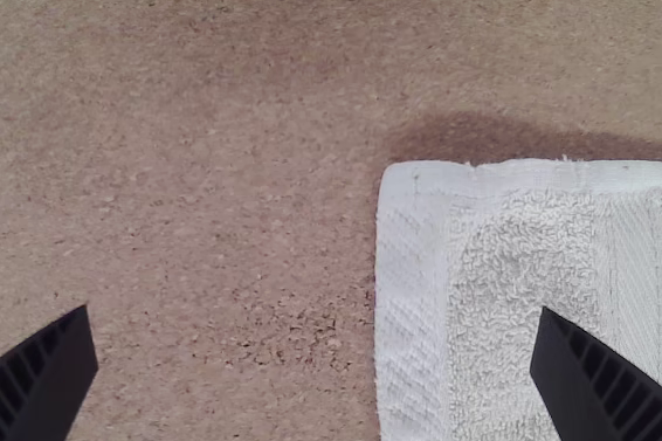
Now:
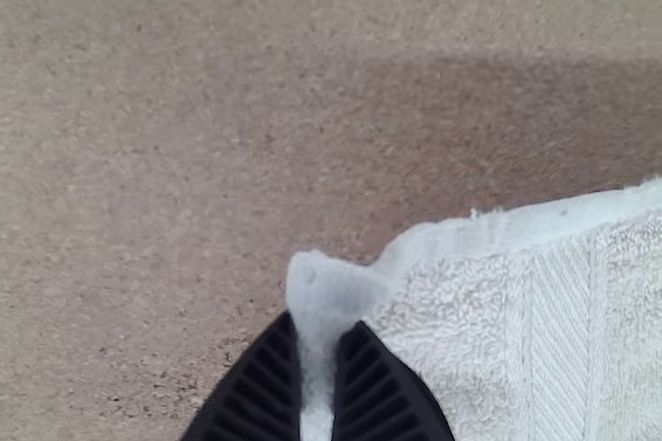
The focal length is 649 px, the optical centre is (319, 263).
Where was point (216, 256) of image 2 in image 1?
[358, 196]
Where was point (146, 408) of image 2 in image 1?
[280, 353]
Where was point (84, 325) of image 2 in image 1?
[218, 266]
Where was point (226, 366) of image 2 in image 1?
[365, 305]
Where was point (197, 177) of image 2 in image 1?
[340, 121]
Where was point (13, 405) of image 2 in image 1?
[124, 358]
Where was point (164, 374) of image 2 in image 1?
[301, 315]
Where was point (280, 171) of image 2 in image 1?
[416, 120]
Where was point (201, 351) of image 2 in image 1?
[341, 290]
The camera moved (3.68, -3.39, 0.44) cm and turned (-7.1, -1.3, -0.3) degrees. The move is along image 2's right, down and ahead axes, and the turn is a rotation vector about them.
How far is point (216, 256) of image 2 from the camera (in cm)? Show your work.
In image 1: (358, 196)
Lens distortion: small
Corrected for the turn = (358, 196) rotated by (7.1, 1.3, 0.3) degrees = (374, 113)
Shift in x = 374 - 216 = 158 px
Pixels from centre = 374 - 319 = 55 px
Depth = (focal length · move right - pixels from centre · move ahead) / shift = (649 · 3.68 - 55 · 0.44) / 158 = (2388.32 - 24.2) / 158 = 2364.12 / 158 = 15.0 cm
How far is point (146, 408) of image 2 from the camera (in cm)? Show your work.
In image 1: (280, 353)
Lens distortion: too large to triangulate
Estimated depth ≈ 15.4 cm
